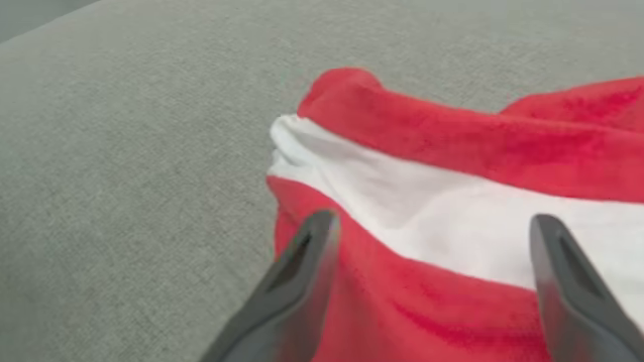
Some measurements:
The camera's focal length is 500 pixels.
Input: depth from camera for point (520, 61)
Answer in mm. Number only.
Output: 277
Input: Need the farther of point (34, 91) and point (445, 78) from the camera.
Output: point (34, 91)
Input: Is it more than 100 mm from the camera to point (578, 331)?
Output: no
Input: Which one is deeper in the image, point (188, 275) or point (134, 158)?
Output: point (134, 158)
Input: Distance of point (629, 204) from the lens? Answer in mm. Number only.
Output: 108
